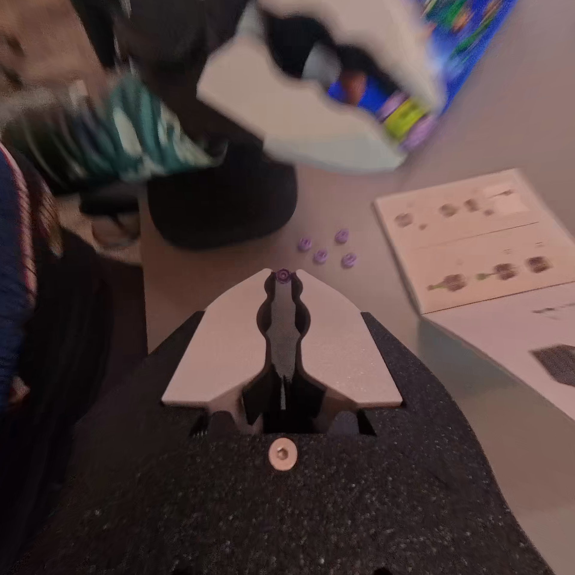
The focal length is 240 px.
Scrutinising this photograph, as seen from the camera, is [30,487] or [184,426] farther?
[30,487]

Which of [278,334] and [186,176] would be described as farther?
[186,176]

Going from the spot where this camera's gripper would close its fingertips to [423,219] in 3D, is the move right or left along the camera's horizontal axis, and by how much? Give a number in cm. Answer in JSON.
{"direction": "right", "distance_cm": 10.8}

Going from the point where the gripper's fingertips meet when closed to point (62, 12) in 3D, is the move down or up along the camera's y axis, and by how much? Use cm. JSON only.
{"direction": "up", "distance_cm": 209.7}

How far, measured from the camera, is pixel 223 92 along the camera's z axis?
0.102m

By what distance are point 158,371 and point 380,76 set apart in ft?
0.410

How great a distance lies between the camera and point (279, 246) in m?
0.193

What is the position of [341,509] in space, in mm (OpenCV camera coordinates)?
(10, 39, 43)

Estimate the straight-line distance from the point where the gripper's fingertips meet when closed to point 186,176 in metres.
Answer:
0.128

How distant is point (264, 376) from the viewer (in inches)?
2.80

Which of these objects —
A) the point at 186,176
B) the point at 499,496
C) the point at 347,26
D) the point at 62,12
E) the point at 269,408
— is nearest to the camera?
the point at 499,496

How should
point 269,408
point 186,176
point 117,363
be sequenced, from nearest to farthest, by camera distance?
point 269,408 < point 117,363 < point 186,176

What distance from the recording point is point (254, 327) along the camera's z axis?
0.087 metres

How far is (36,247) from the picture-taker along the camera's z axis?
5.46 inches

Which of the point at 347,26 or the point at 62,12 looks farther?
the point at 62,12

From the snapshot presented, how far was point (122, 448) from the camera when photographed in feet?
0.177

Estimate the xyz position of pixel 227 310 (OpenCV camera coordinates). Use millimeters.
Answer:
(-24, 9, 95)

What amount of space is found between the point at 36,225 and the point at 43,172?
0.268 feet

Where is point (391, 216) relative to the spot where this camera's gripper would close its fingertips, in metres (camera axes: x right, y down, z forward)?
(0.084, -0.048, 0.047)

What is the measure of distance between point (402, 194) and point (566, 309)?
0.126 meters

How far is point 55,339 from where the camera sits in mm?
147

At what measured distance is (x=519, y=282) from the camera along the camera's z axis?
0.165 metres

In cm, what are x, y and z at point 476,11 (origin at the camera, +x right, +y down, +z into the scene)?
(21.3, -31.1, 27.2)

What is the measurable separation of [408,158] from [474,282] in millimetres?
121

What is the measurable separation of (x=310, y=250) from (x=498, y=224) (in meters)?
0.143

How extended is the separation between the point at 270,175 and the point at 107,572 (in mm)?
212

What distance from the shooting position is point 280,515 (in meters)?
0.042
